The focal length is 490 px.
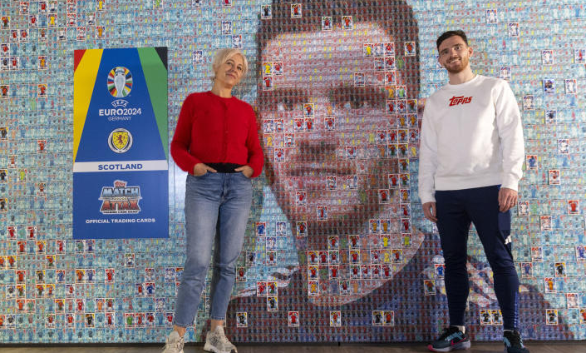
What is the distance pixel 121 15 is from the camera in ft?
9.67

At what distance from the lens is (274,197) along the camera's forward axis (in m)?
2.90

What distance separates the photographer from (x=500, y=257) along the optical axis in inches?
98.5

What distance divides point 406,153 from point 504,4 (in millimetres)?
1071

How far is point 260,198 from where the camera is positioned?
2.90 meters

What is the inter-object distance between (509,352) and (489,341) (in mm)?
393

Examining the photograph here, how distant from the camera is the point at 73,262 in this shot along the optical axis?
2849 millimetres

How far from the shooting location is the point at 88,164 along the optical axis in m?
2.87

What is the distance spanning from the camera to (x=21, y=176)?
2875 millimetres

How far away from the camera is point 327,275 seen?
2.89m

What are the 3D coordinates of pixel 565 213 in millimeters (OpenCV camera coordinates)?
(1554, 211, 2965)

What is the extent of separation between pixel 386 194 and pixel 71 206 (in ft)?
6.17

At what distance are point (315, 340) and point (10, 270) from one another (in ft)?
6.12

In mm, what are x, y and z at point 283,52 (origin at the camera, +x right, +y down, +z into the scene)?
(-58, -750, 2960)

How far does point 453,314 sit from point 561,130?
1262 millimetres

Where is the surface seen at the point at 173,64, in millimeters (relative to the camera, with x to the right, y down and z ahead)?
(-729, -680, 2926)

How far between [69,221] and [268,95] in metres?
1.42

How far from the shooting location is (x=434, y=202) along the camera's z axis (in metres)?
2.69
